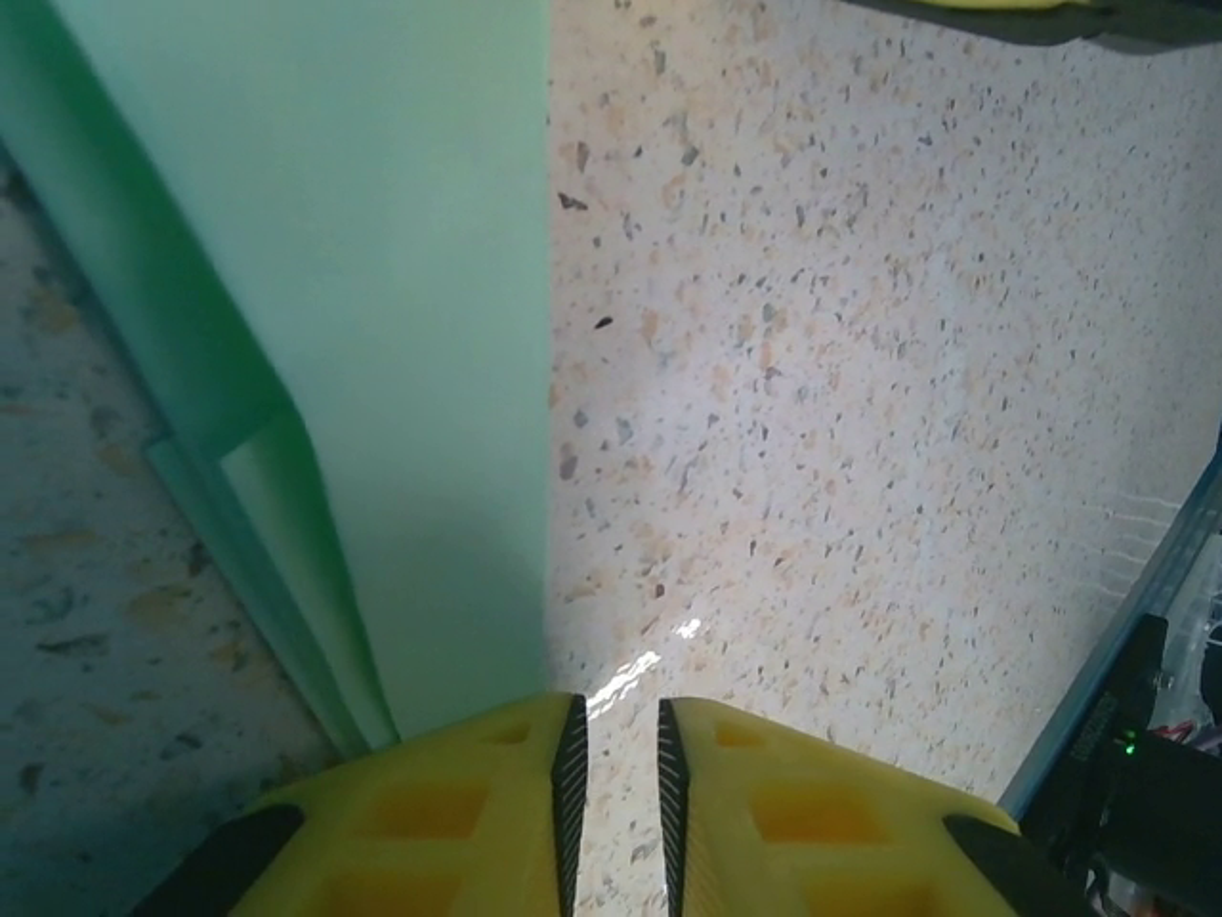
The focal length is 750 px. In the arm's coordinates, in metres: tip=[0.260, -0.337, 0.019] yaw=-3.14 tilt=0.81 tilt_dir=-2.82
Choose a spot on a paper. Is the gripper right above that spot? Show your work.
Paper: at (382, 287)
Where the gripper would land: (573, 702)
Error right in the picture: about -0.023 m
Error up in the picture: about 0.054 m
Picture right, in the arm's axes = (cos(yaw), sin(yaw)) = (cos(-3.14), sin(-3.14)) = (-1.000, -0.002)
Picture up, in the arm's axes = (-sin(yaw), cos(yaw)) = (0.002, -1.000)
Move = error right * picture right + error up * picture up = -0.023 * (-1.000, -0.002) + 0.054 * (0.002, -1.000) = (0.023, -0.054) m
Goal = tip + move = (0.260, -0.337) + (0.023, -0.054) = (0.283, -0.391) m
Length of the move = sqrt(0.023^2 + (-0.054)^2) = 0.059 m
Lined up (within 0.02 m)? 0.059 >= 0.02, so no
